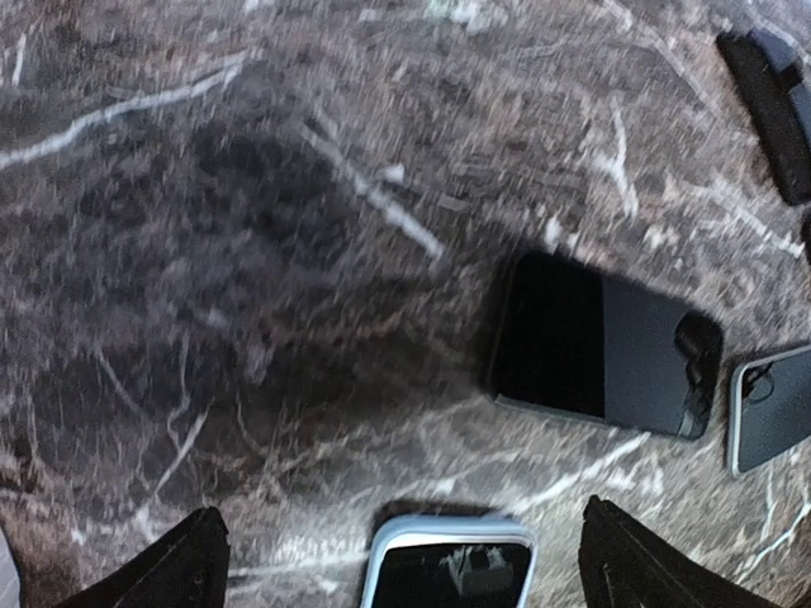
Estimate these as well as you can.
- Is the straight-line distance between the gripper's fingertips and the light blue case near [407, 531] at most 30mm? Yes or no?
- No
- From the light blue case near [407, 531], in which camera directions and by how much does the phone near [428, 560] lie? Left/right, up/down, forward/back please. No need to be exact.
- Right 9mm; down 16mm; forward 1mm
